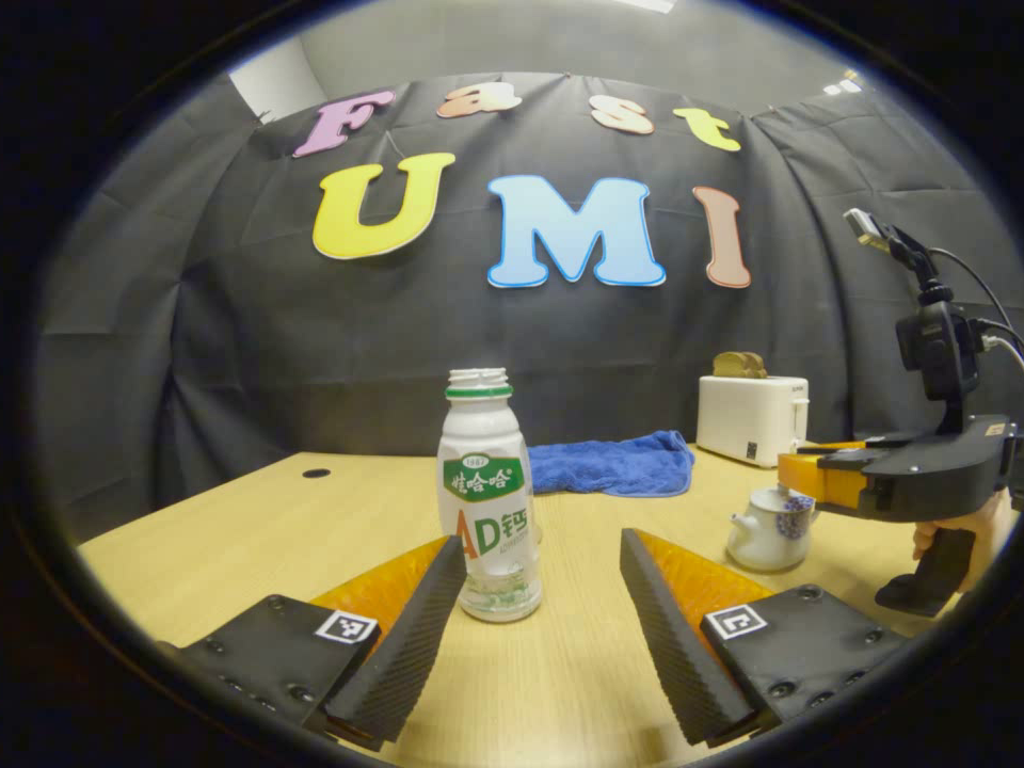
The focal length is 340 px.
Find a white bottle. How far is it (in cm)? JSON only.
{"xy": [488, 501], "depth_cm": 18.9}
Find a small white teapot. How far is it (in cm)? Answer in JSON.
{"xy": [767, 528], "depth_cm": 22.4}
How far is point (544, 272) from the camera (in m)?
0.674
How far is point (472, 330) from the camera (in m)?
0.679
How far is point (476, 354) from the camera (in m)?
0.683
